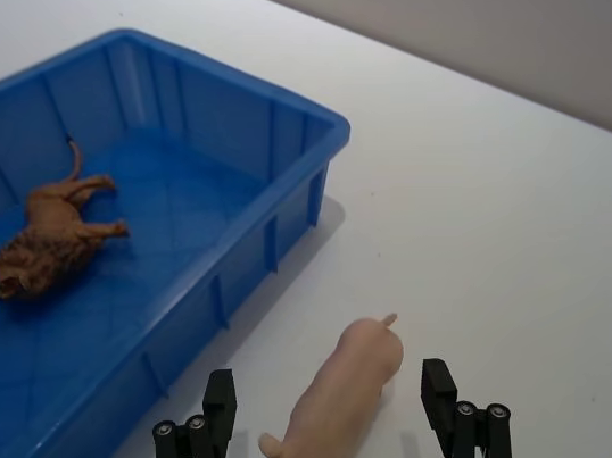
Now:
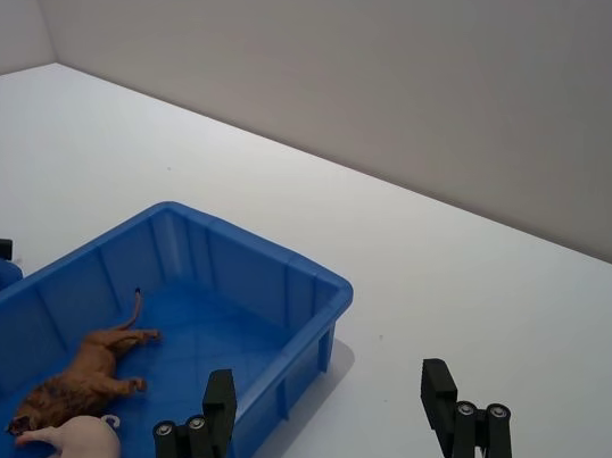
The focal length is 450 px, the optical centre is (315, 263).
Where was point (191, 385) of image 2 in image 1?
[167, 238]
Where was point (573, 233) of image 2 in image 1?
[572, 97]
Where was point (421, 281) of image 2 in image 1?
[413, 140]
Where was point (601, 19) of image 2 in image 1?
out of view
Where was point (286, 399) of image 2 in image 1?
[276, 245]
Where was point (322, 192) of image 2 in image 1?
[302, 46]
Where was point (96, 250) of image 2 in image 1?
[40, 78]
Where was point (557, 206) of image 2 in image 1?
[560, 64]
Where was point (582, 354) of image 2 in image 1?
[577, 213]
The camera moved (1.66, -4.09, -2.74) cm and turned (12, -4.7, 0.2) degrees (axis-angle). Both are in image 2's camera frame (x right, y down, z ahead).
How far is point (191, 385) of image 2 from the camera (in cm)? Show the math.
In image 1: (167, 238)
Lens distortion: small
Corrected for the turn = (167, 238) rotated by (-12, 4.7, -0.2) degrees = (206, 333)
Shift in y = 333 - 385 = -52 px
Pixels from centre = 333 - 263 = 70 px
Depth = (focal length * move down - pixels from centre * move ahead) / shift = (450 * (-4.09) - 70 * (-2.74)) / (-52) = (-1840.5 - (-191.8)) / (-52) = -1648.7 / (-52) = 31.7 cm
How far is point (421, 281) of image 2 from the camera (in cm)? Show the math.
In image 1: (413, 140)
Lens distortion: small
Corrected for the turn = (413, 140) rotated by (-12, 4.7, -0.2) degrees = (448, 235)
Shift in y = 235 - 281 = -46 px
Pixels from centre = 235 - 263 = -28 px
Depth = (focal length * move down - pixels from centre * move ahead) / shift = (450 * (-4.09) - (-28) * (-2.74)) / (-46) = (-1840.5 - 76.72) / (-46) = -1917.22 / (-46) = 41.7 cm
